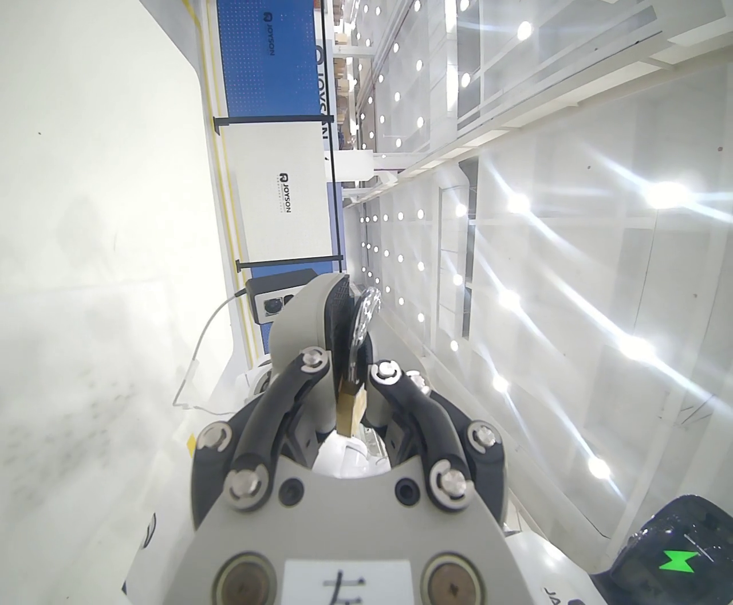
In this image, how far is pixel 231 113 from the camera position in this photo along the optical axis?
7.853 ft

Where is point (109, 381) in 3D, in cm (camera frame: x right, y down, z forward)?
(-23.4, 7.4, 24.7)

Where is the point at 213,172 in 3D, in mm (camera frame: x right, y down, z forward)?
(-1260, -1149, 2357)

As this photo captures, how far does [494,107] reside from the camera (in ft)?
11.623

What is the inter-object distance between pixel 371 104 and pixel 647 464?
7.853m

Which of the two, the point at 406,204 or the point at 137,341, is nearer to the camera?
the point at 137,341

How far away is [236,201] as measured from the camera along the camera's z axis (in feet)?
8.634

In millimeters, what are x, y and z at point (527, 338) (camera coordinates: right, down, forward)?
(2427, 512, 3836)

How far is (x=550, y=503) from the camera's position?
3.687 metres

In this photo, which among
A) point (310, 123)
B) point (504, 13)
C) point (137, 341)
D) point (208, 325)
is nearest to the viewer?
point (137, 341)

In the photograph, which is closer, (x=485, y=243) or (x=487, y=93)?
(x=487, y=93)

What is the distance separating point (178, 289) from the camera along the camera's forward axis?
1.304 ft

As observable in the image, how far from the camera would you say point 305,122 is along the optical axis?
2.507 metres

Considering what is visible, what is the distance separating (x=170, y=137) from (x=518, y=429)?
517.8 cm

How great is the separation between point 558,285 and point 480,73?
3071mm

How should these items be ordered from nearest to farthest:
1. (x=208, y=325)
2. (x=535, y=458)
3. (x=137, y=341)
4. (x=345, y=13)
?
1. (x=137, y=341)
2. (x=208, y=325)
3. (x=535, y=458)
4. (x=345, y=13)

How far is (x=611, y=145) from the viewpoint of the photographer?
2.518 meters

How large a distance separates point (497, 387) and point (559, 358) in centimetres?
127.4

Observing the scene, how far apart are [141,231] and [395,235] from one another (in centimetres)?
683.5

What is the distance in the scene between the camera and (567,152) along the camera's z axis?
2957 mm

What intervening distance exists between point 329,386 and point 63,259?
259mm

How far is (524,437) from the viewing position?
13.281 feet

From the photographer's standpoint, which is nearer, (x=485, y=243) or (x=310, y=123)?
(x=310, y=123)
